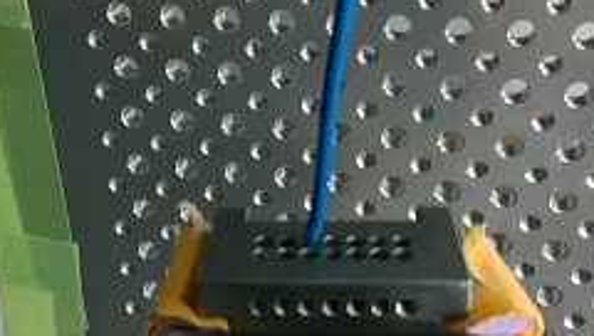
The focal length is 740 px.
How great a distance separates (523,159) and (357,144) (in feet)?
0.19

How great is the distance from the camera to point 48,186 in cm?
30.9

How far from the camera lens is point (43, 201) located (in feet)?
1.03

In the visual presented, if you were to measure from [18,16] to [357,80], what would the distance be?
0.13 m

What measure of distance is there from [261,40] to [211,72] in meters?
0.02

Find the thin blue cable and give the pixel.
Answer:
(345, 43)

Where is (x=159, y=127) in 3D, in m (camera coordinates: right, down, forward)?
(-0.052, -0.016, 0.284)

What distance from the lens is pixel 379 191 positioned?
0.28 m

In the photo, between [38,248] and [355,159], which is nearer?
[355,159]

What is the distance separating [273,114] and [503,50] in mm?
84

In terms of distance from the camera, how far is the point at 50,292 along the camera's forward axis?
1.099 feet

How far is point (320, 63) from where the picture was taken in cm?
25.8

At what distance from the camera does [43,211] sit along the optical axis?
31.6cm

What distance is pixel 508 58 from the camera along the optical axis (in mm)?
242

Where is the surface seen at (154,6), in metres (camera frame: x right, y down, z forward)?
(-0.050, -0.057, 0.263)

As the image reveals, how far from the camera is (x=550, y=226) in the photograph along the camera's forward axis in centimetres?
26.6
